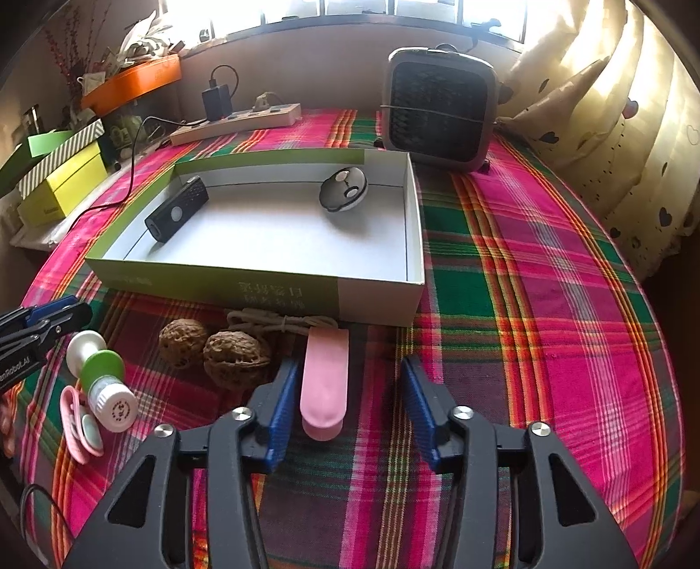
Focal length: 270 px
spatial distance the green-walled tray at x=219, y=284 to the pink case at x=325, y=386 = 8cm
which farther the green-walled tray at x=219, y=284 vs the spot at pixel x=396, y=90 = The spot at pixel x=396, y=90
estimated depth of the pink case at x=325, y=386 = 9cm
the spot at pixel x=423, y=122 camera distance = 23cm
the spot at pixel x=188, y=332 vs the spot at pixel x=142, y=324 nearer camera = The spot at pixel x=188, y=332
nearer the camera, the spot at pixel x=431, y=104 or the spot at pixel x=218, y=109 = The spot at pixel x=431, y=104
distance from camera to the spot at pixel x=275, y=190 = 23cm
